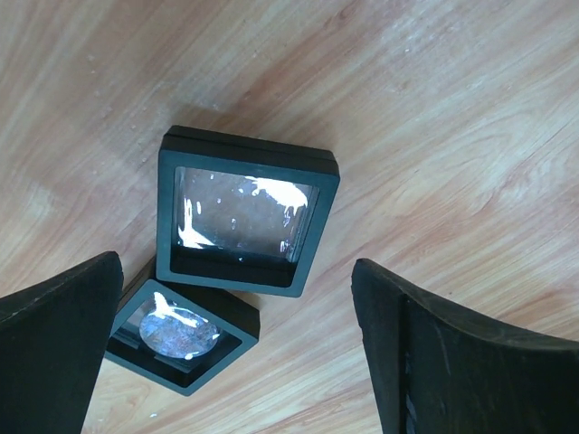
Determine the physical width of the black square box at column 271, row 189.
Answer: 6.8 cm
